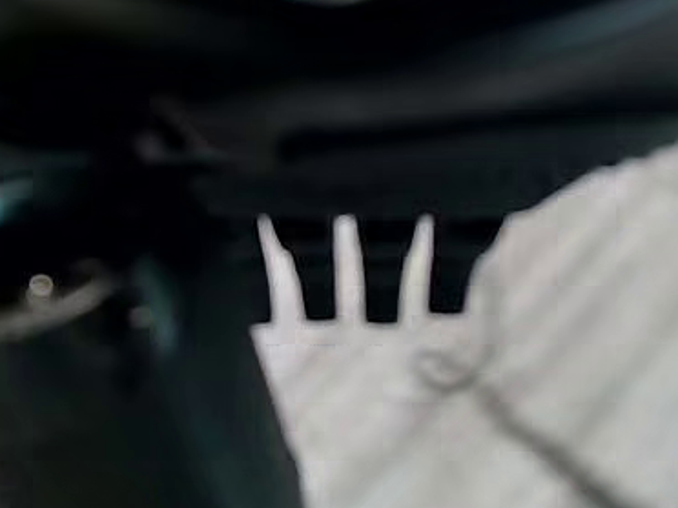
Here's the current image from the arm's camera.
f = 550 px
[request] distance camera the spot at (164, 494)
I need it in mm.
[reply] About 62 millimeters.
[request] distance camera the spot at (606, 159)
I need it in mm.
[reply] About 63 millimeters.
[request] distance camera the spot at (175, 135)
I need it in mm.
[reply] About 61 millimeters.
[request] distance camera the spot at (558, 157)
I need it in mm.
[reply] About 64 millimeters.
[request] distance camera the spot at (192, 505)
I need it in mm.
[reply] About 65 millimeters.
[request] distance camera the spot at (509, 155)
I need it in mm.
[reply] About 65 millimeters.
